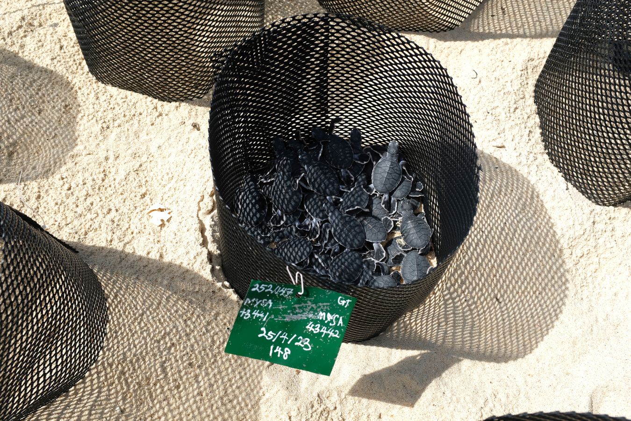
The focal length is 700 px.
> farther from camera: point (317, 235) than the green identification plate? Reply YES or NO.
YES.
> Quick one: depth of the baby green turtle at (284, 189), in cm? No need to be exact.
79 centimeters.
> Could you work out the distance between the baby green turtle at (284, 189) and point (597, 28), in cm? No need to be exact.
41 centimeters.
